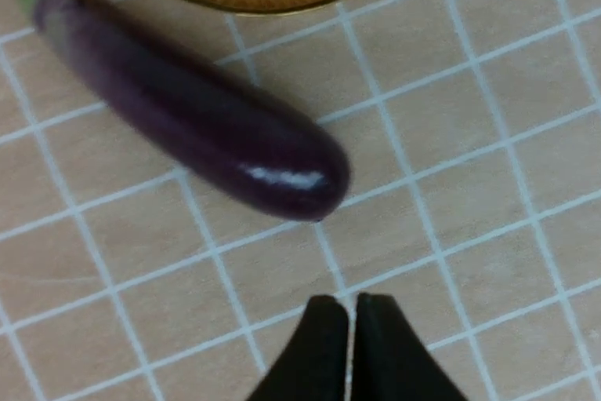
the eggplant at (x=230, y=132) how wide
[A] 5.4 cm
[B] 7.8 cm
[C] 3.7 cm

[C] 3.7 cm

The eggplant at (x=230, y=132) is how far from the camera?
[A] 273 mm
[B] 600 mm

[A] 273 mm

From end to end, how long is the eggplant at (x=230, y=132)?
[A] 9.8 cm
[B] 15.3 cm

[B] 15.3 cm

